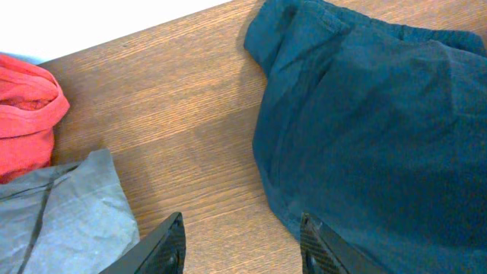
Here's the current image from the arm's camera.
1. what depth is the grey garment @ 66,216 at
Report lengths in millimetres.
232
2. which closer to fingertip, the red cloth @ 34,105 or the navy cloth @ 370,136
navy cloth
3. You're trying to reach the grey garment @ 66,216. Move left or right?
left
